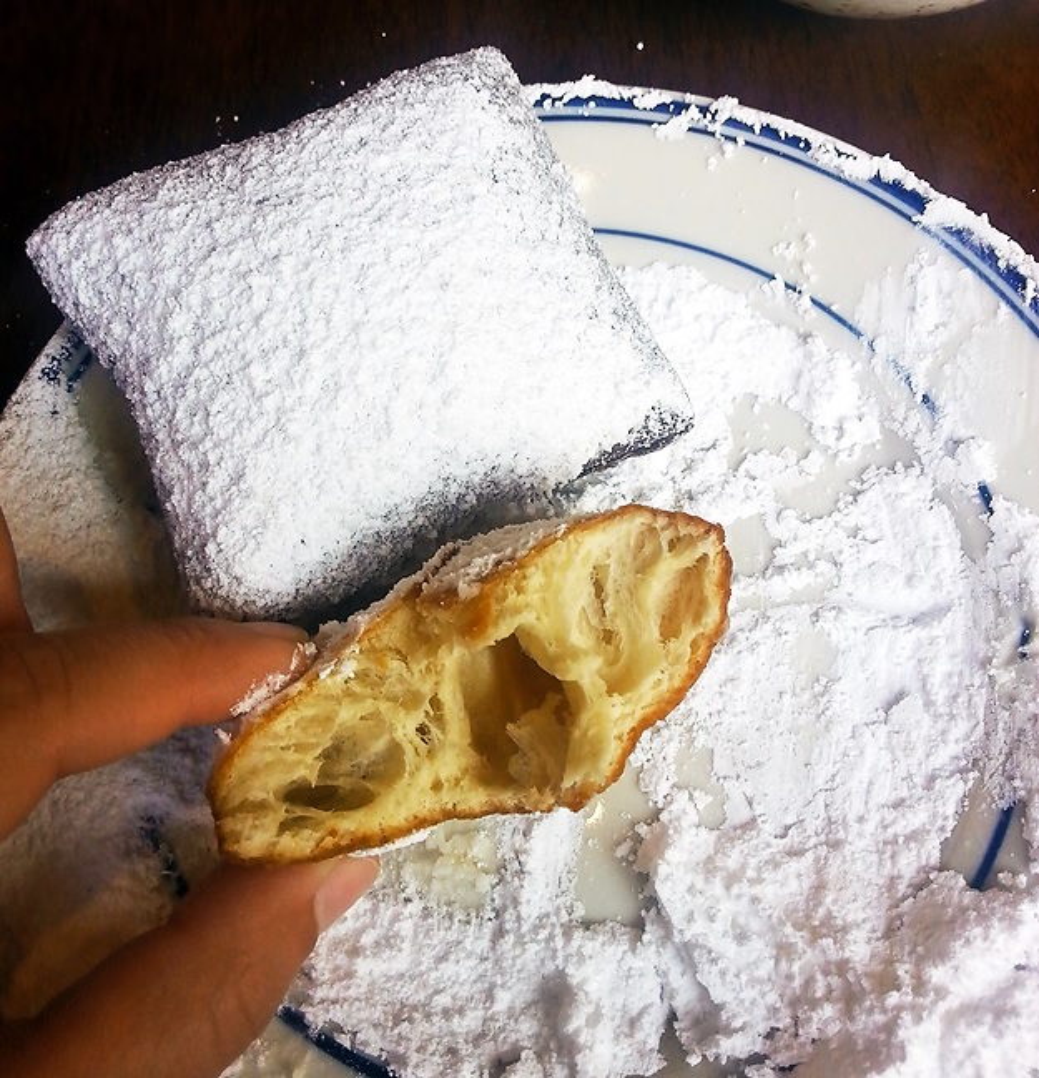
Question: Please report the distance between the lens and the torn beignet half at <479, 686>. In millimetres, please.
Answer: Around 232 millimetres.

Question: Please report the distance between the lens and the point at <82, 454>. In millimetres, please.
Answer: Around 271 millimetres.

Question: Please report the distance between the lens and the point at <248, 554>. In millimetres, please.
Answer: Around 238 millimetres.

